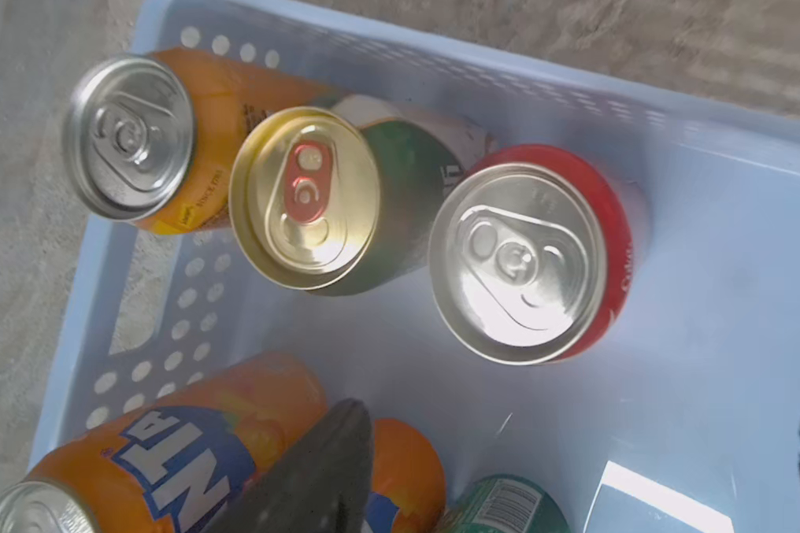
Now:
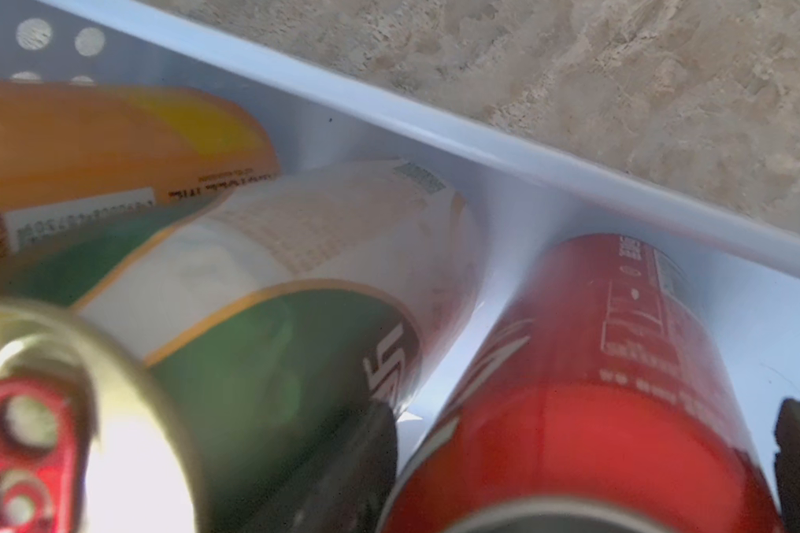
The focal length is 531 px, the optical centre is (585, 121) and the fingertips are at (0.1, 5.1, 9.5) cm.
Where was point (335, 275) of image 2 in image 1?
[426, 127]
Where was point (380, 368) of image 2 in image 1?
[448, 177]
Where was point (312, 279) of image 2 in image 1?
[416, 123]
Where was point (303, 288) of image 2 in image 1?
[413, 124]
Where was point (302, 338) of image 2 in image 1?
[414, 139]
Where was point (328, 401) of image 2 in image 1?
[425, 171]
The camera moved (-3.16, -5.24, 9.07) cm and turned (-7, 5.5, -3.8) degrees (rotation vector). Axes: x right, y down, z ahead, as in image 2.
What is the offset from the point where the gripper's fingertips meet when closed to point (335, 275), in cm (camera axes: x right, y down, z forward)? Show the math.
In image 1: (426, 127)
Lens distortion: small
Without the rotation = (426, 127) rotated by (7, -5.5, 3.8) degrees = (369, 48)
Shift in y = 48 - 275 = -227 px
Pixels from centre = 48 - 121 = -73 px
Depth = (focal length × move down - pixels from centre × move ahead) / shift = (531 × (-5.24) - (-73) × 9.07) / (-227) = (-2782.44 - (-662.11)) / (-227) = -2120.33 / (-227) = 9.3 cm
Right of the camera ≈ -4.4 cm
Down from the camera ≈ 2.5 cm
Offset = (right, down, depth) - fingertips = (-4.4, 2.5, 9.3) - (0.1, 5.1, 9.5) = (-4.5, -2.6, -0.2) cm
Between the fingers? no
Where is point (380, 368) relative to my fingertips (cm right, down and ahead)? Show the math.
In image 1: (448, 177)
Lens distortion: small
Without the rotation = (448, 177) rotated by (7, -5.5, 3.8) degrees = (391, 101)
Shift in y = 101 - 368 = -267 px
Pixels from centre = 101 - 121 = -20 px
Depth = (focal length × move down - pixels from centre × move ahead) / shift = (531 × (-5.24) - (-20) × 9.07) / (-267) = (-2782.44 - (-181.4)) / (-267) = -2601.04 / (-267) = 9.7 cm
Right of the camera ≈ -3.7 cm
Down from the camera ≈ 4.2 cm
Offset = (right, down, depth) - fingertips = (-3.7, 4.2, 9.7) - (0.1, 5.1, 9.5) = (-3.8, -0.9, 0.2) cm
Between the fingers? maybe
